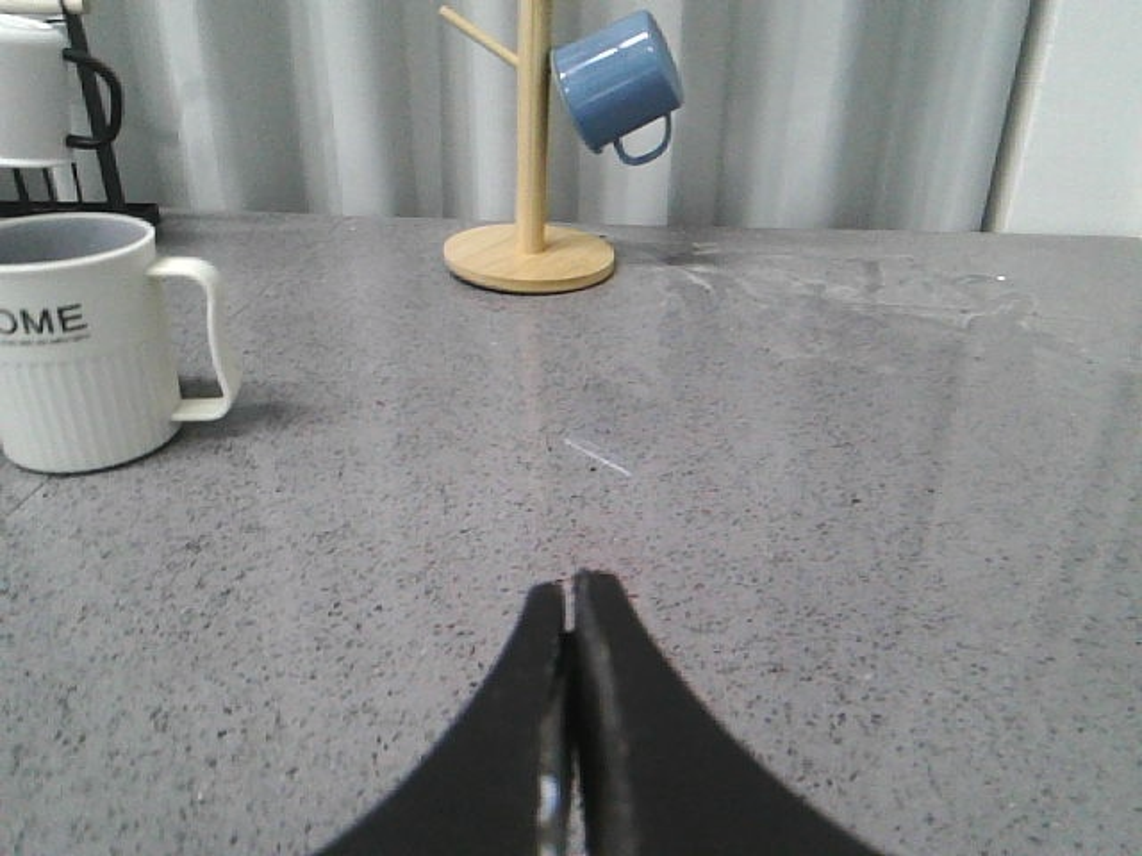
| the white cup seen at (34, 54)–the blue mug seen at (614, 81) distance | 367 millimeters. |
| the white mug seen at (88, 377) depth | 369 millimeters. |
